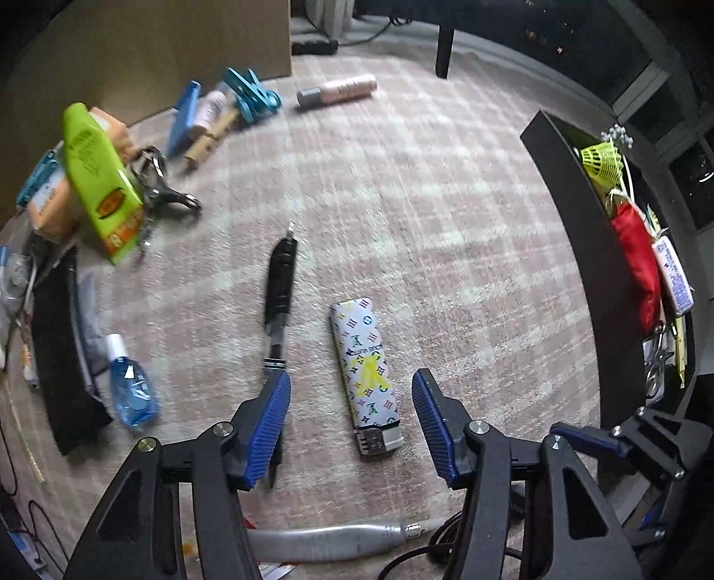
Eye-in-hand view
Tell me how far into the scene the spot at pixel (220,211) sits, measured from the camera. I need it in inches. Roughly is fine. That's 6 in.
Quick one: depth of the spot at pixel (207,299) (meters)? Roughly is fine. 0.13 m.
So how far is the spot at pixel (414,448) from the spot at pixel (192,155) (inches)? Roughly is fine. The distance is about 9 in.
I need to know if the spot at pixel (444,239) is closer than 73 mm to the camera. nope
